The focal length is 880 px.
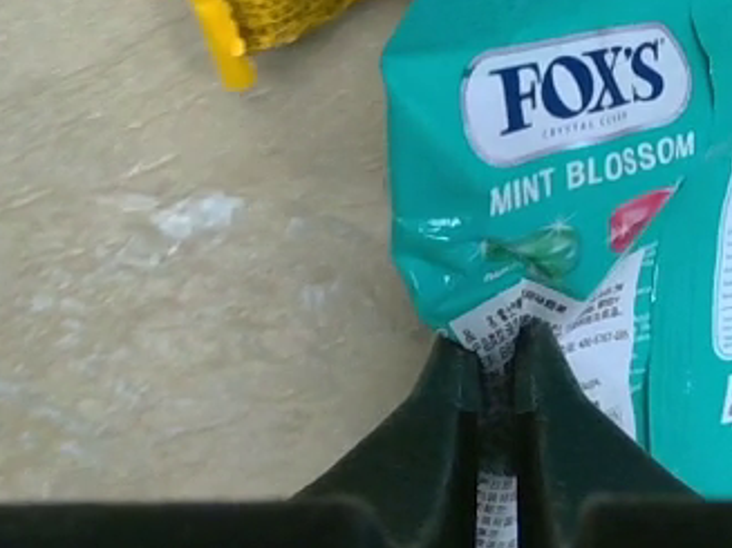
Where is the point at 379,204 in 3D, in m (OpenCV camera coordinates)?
(0.003, -0.014, 0.177)

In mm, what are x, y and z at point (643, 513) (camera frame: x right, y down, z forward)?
(11, 9, 33)

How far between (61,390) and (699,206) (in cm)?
12.8

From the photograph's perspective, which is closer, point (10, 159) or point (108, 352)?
point (10, 159)

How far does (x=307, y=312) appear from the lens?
0.614 feet

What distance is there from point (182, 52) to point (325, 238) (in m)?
0.045

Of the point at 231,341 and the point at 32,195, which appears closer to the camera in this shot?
the point at 32,195

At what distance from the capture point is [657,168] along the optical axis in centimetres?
12.8

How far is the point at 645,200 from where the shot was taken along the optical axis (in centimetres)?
13.0

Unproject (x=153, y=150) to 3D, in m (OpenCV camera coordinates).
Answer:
(-0.037, -0.022, 0.163)

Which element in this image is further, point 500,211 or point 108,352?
point 108,352

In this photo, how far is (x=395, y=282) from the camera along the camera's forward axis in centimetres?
18.7

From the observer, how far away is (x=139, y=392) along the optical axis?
0.190 meters

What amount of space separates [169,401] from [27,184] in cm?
5.5

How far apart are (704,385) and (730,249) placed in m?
0.027

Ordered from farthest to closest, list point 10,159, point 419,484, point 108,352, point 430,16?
point 108,352, point 10,159, point 430,16, point 419,484

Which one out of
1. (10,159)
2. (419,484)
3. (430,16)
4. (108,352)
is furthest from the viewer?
(108,352)

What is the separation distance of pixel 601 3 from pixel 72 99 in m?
0.090

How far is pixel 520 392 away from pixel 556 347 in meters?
0.019

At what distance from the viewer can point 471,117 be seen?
0.120 meters

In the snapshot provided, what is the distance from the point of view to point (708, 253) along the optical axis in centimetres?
14.3

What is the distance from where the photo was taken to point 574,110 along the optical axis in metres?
0.122

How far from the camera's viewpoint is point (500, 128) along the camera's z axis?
0.121 meters
